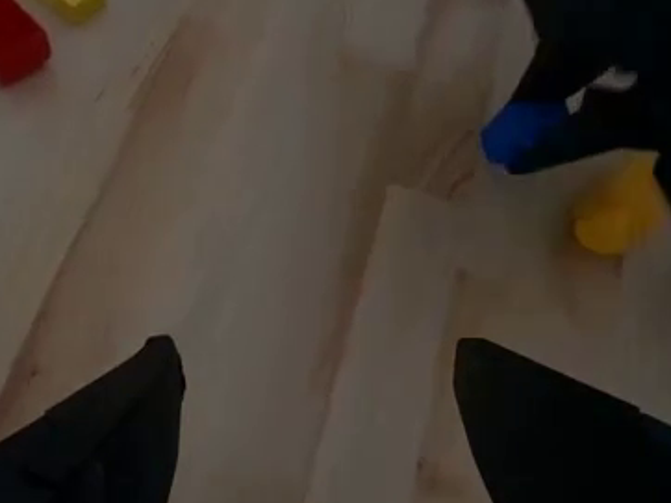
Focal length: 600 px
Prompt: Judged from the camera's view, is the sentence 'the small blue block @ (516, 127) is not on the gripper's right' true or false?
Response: false

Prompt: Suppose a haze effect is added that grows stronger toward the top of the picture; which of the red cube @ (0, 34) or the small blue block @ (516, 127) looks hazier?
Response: the red cube

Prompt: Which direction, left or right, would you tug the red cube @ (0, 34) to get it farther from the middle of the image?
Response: left

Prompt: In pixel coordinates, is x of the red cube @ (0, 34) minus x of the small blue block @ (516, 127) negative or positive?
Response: negative

